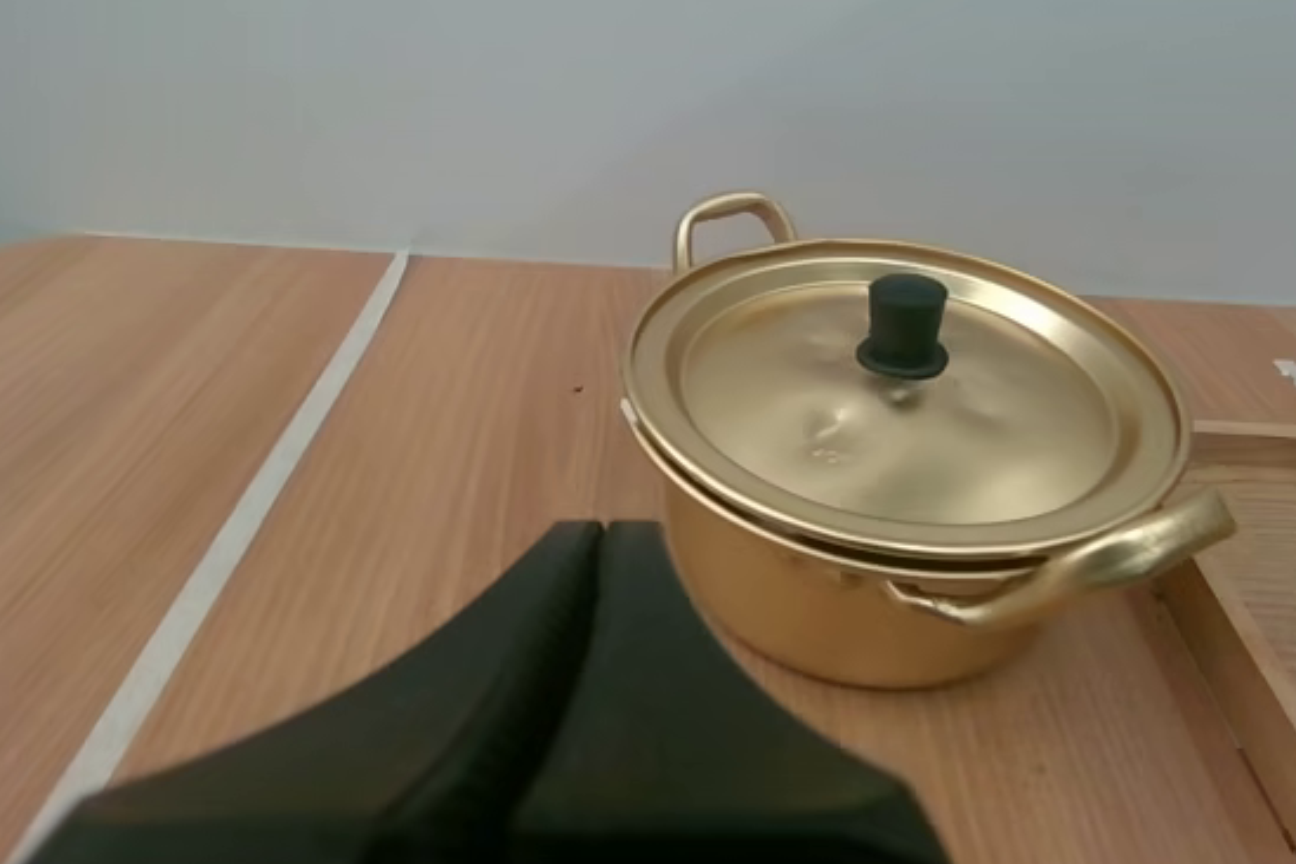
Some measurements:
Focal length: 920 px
Is the pot @ x=912, y=449 less than 0.2 metres wide?

Yes

To move the pot @ x=912, y=449 onto the spot where the lid @ x=891, y=397 is, which way and how far in camera left/right, up/down and forward/back?

Left: 0.003 metres, up: 0.013 metres, forward: 0.015 metres

Picture-wise, is the black knob @ x=907, y=303 up or down from the pot @ x=912, y=449?

Up

